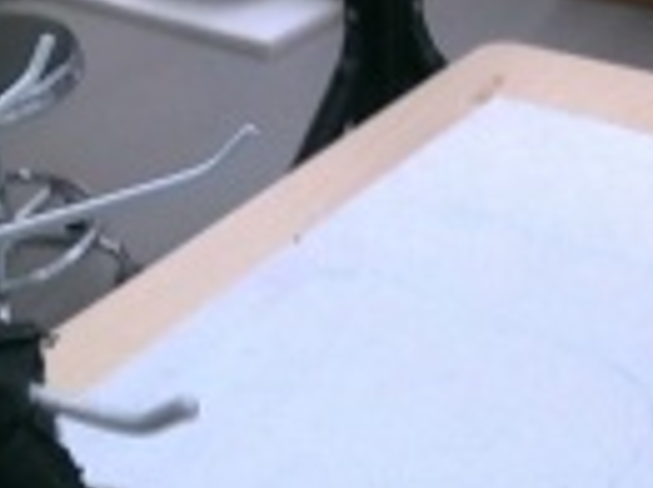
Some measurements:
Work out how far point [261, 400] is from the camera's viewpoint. About 47.1 centimeters.
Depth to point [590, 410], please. About 46.1 centimeters.
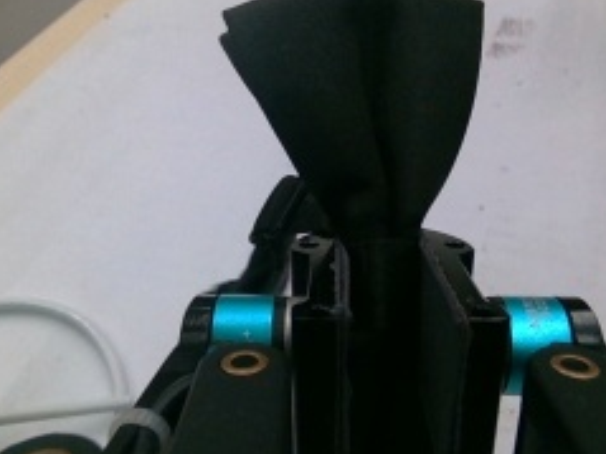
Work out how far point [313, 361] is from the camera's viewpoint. About 7.9 centimeters.
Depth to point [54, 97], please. About 36.8 centimeters.
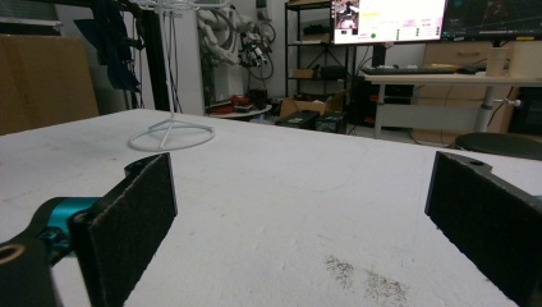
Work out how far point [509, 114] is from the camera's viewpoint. About 198.6 centimeters.
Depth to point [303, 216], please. About 23.8 centimeters.
